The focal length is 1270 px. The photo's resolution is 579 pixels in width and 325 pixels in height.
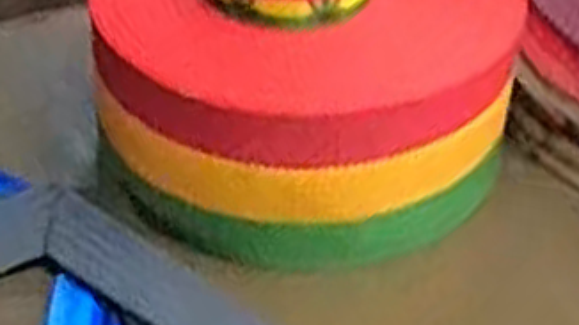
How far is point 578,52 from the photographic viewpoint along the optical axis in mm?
514

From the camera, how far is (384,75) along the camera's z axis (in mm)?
473

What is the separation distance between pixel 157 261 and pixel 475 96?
5.42 inches

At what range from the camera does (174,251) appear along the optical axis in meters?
0.50

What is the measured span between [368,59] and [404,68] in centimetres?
1.4

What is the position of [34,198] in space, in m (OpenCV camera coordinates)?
(-0.104, 0.015, 0.523)

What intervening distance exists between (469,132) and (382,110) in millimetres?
49

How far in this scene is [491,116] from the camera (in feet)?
1.65

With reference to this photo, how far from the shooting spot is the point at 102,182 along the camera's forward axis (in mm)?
527

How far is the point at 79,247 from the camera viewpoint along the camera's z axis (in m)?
0.50

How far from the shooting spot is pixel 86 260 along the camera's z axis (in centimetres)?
49.2

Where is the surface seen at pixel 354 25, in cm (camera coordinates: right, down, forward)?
(2.5, -5.2, 49.0)

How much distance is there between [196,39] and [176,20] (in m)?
0.01

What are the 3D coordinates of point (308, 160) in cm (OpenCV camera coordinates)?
(0.7, -0.1, 46.6)

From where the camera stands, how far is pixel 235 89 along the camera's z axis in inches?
18.02

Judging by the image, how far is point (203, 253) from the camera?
0.50 meters

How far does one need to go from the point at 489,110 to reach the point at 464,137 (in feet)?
0.06
